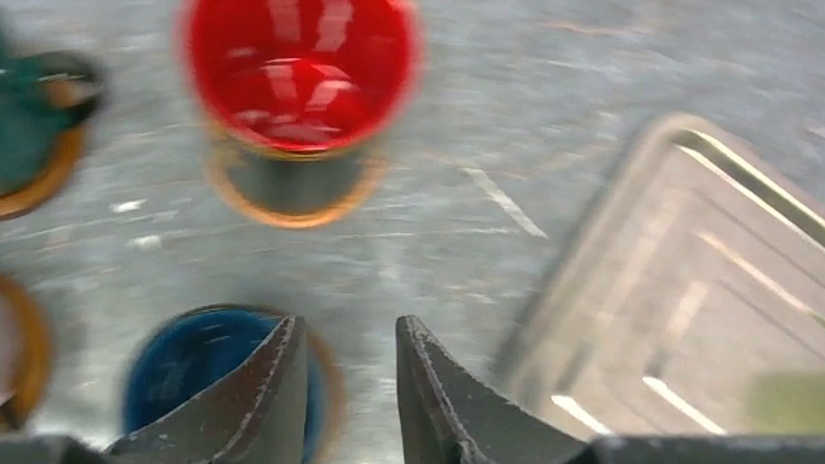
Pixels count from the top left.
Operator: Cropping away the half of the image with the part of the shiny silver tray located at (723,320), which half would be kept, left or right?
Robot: left
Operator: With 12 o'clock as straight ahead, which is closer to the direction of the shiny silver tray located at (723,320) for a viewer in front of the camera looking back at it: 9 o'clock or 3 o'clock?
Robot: 9 o'clock
